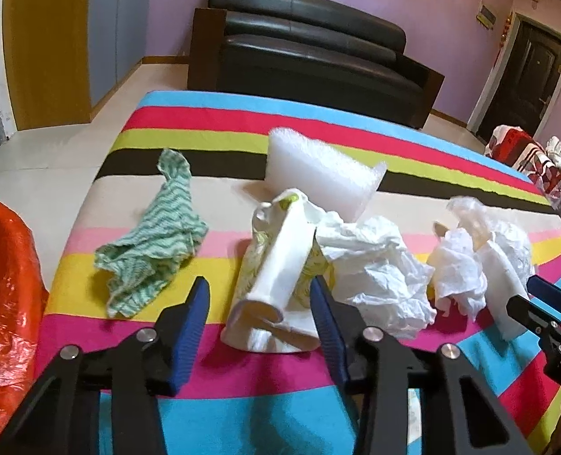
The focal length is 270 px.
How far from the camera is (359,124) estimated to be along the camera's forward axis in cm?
39.6

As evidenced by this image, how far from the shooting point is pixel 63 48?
0.689 metres

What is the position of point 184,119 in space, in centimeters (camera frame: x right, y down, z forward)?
(-11.0, -12.6, 28.5)

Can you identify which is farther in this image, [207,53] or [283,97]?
[283,97]

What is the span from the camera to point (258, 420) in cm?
10.9

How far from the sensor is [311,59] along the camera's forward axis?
141.0 centimetres

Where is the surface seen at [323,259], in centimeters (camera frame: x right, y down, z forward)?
(2.1, 1.6, 13.4)

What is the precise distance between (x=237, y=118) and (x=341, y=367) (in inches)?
12.07

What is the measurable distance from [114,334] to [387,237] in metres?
0.151

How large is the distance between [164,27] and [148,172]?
2252 mm

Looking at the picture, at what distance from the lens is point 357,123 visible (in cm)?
40.1

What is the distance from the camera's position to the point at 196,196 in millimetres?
203

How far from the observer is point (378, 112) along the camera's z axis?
1779 mm

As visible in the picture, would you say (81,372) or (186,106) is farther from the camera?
(186,106)

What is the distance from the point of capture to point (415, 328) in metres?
0.135

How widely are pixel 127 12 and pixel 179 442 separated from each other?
1.902 meters

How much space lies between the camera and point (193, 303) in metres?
0.094

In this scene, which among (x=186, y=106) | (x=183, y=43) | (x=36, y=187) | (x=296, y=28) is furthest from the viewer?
(x=183, y=43)

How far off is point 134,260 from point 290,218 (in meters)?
0.081

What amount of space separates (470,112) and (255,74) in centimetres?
307.7

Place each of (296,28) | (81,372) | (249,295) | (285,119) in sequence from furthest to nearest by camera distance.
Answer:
(296,28), (285,119), (249,295), (81,372)

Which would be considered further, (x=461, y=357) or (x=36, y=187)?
(x=36, y=187)

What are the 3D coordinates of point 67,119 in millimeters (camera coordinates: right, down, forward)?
(-1028, -522, 941)
